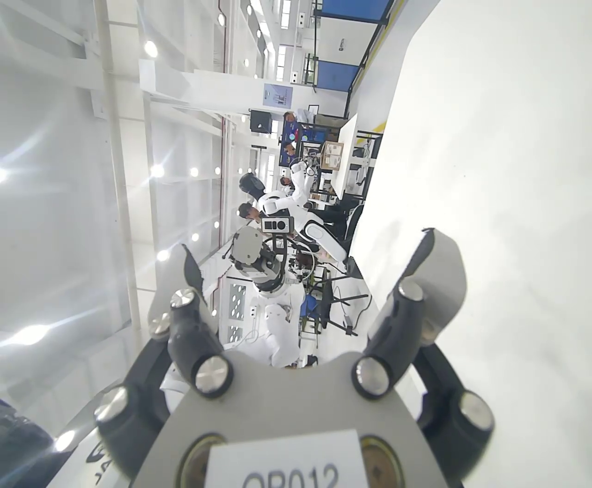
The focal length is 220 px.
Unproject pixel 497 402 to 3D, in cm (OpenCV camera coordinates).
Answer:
(16.6, 14.2, 17.3)

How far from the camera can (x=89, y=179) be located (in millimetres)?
2772

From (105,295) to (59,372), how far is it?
1150 mm

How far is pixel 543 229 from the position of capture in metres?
0.162

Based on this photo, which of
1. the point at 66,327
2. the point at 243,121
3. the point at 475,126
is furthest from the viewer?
the point at 243,121

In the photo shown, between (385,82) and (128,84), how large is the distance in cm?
357.1

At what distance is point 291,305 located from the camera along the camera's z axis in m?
0.473

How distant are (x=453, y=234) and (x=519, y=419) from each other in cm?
17.5

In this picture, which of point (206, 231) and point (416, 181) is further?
point (206, 231)

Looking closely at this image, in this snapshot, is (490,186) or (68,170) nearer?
(490,186)

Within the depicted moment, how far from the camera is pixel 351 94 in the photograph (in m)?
4.601

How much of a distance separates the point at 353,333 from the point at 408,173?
2557 mm

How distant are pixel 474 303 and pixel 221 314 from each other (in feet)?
20.659

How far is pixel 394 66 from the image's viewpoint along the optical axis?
243.0 centimetres

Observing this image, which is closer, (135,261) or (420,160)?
(420,160)

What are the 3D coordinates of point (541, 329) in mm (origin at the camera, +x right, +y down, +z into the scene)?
(178, 71, 152)

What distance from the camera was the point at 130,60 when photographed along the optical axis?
288.5 centimetres

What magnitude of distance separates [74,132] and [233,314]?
479.3 cm

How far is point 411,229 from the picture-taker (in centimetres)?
35.3

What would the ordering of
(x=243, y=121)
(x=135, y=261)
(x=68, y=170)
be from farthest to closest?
(x=243, y=121), (x=135, y=261), (x=68, y=170)

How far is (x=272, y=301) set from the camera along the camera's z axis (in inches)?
17.55

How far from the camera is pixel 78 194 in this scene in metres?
2.686

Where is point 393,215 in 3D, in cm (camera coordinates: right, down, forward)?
(19.6, -3.6, 43.3)
